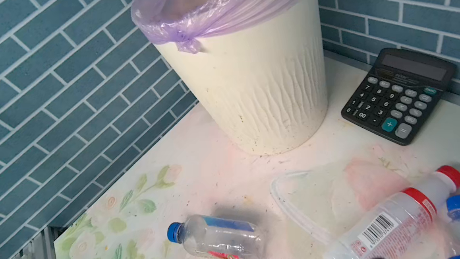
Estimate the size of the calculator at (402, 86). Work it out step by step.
True size: about 15.2 cm
Edge pixels: (373, 132), (424, 53)
Apparent size = sqrt((424 - 373)^2 + (132 - 53)^2) = 94 px
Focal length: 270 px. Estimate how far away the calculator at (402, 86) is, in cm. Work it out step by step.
Distance = focal length * true size / apparent size = 270 * 15.2 / 94 = 43.7 cm
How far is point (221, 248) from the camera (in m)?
0.390
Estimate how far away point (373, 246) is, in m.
0.316
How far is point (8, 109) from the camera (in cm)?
50.6
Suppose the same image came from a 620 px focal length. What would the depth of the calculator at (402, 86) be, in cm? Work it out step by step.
Distance = focal length * true size / apparent size = 620 * 15.2 / 94 = 100.3 cm
